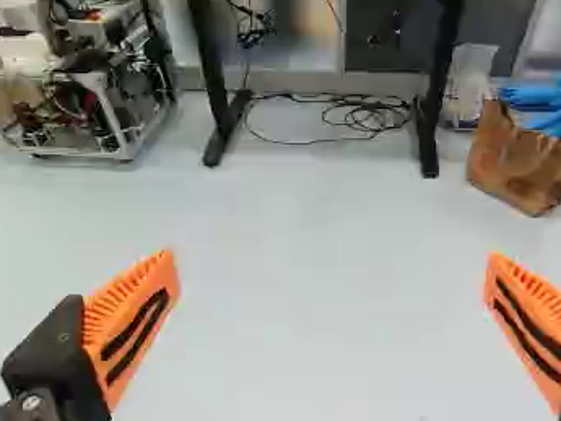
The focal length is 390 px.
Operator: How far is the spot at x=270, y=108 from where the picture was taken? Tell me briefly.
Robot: 1.87 m, roughly.
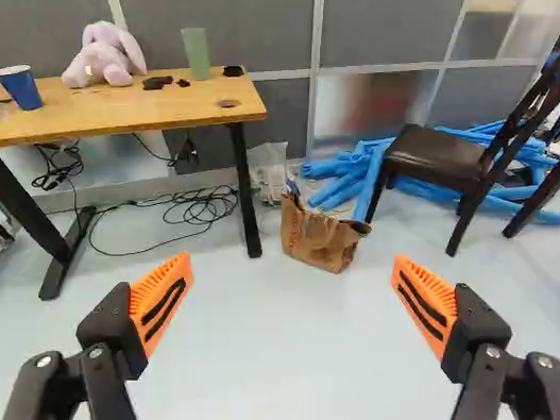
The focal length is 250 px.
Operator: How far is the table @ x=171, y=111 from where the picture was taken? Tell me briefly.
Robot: 0.78 m, roughly.
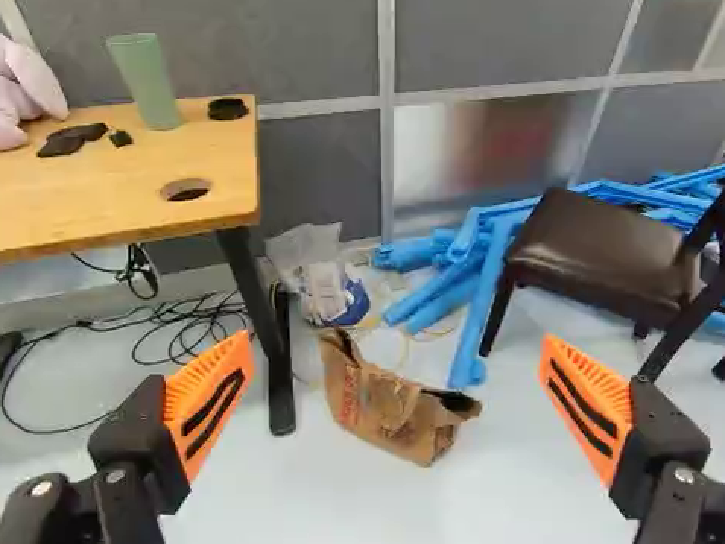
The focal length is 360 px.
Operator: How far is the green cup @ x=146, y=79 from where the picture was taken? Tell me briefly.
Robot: 0.74 m, roughly.
